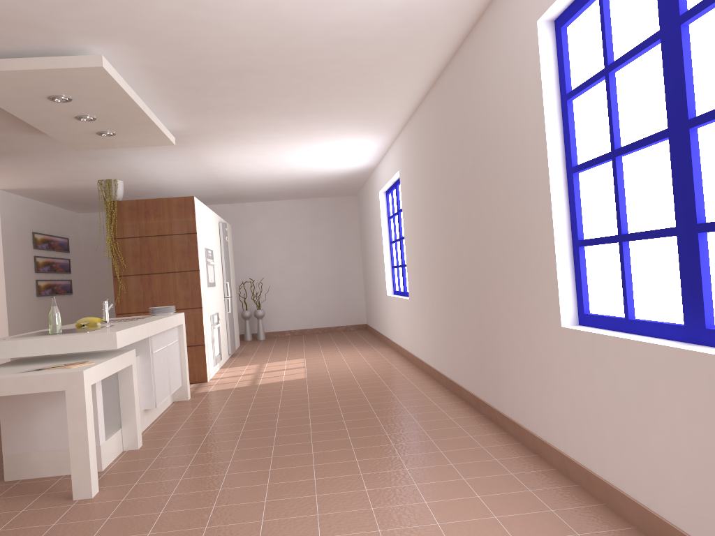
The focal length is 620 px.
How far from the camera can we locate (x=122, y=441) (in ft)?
13.2

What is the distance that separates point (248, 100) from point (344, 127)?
1.38m

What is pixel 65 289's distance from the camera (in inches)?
398

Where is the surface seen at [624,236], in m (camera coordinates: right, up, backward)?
(1.05, 0.12, -2.43)

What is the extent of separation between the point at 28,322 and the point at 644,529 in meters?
8.55

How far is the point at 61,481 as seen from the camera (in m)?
3.46

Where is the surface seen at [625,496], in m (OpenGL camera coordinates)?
(1.03, -0.88, -2.38)

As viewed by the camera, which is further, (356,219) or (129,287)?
(356,219)

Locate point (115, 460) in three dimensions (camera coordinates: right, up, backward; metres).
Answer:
(-1.48, -1.18, -3.79)

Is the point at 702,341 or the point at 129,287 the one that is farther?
the point at 129,287

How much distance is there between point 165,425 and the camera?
184 inches

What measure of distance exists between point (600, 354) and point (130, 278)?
17.3 ft

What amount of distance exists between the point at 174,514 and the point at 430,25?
9.96 feet

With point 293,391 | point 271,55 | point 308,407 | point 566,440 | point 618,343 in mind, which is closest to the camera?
point 618,343

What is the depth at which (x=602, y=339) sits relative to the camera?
249 cm

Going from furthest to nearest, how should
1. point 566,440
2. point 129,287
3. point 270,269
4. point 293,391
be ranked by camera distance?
1. point 270,269
2. point 129,287
3. point 293,391
4. point 566,440

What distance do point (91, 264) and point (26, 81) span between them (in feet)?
25.8

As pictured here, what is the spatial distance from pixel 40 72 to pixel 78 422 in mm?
2061

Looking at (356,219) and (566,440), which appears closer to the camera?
(566,440)

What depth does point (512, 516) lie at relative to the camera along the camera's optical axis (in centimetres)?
251

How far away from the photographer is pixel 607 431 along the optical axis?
2.51 metres

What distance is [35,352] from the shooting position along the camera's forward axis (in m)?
3.57

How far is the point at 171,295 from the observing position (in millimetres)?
6597
